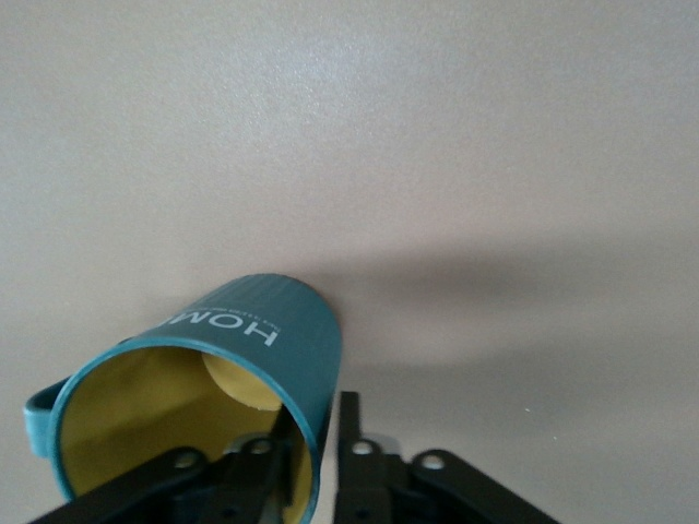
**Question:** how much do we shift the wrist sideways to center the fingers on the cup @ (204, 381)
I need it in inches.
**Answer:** 2.4in left

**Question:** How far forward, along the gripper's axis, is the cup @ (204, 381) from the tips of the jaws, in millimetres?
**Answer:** ~44mm

